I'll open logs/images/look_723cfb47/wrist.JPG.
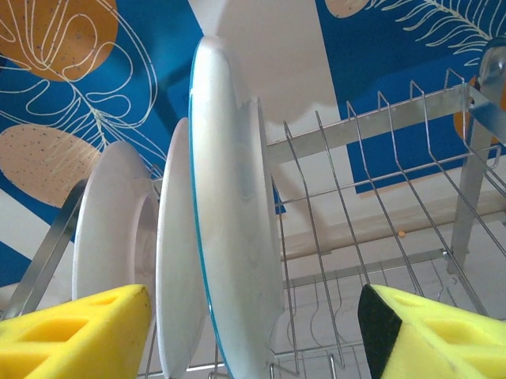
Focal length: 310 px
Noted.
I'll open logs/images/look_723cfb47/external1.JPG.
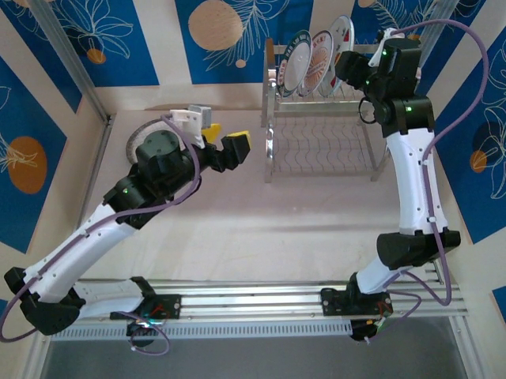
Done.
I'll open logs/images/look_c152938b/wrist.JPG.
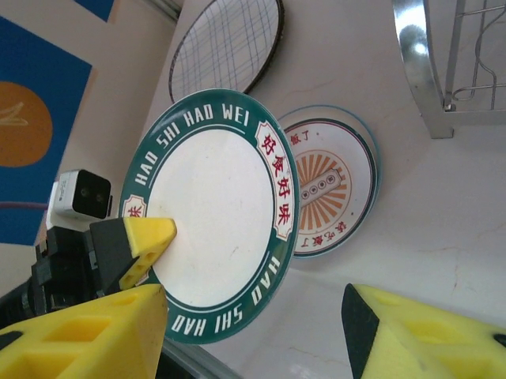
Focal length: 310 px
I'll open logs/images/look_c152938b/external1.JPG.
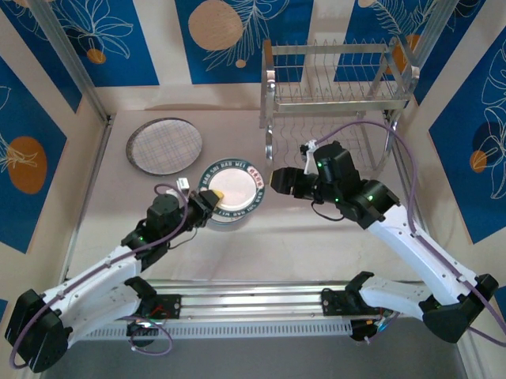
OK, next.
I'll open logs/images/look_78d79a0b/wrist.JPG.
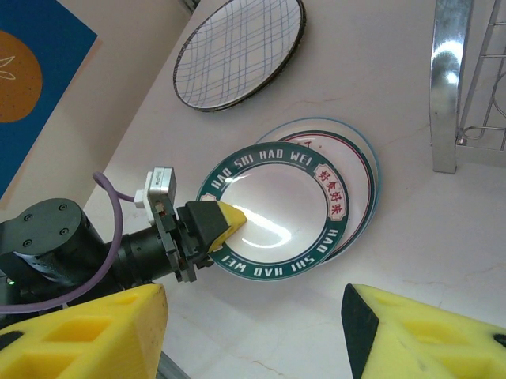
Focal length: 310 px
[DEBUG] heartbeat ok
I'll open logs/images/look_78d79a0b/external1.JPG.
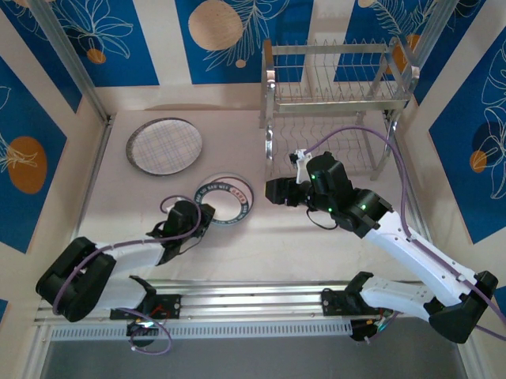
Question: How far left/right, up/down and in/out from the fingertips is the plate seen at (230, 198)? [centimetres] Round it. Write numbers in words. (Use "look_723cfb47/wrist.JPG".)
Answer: Left: one centimetre; up: two centimetres; forward: three centimetres

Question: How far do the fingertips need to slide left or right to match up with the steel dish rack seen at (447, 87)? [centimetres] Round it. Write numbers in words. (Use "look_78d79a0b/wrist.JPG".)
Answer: Right: fourteen centimetres

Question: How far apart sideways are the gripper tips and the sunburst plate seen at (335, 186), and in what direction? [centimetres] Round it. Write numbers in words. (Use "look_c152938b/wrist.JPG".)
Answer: Right: ten centimetres

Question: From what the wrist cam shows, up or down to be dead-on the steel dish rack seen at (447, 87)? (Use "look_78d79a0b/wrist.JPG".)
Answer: Up

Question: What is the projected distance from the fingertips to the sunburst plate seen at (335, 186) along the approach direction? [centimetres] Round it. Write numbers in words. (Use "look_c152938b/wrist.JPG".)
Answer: Twenty-eight centimetres

